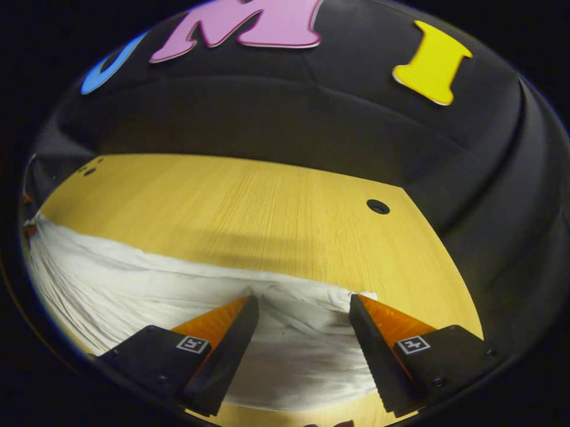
pixel 142,236 z-depth: 0.233 m
pixel 185,158 depth estimate: 0.449 m
nearest to cam (the table at 250,207|the trousers at 155,290): the trousers
lens-to-pixel 249,270 distance: 0.198 m
